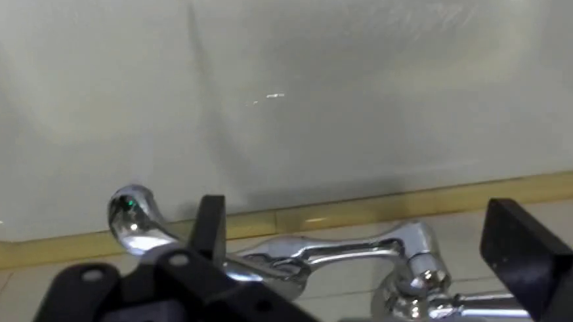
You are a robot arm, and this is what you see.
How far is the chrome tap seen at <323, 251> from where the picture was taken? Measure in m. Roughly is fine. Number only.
0.38
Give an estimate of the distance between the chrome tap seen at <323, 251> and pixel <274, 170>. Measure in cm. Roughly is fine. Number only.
20
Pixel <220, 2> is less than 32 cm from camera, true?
No
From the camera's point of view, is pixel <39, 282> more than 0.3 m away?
Yes
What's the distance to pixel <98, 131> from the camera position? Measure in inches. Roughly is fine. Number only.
25
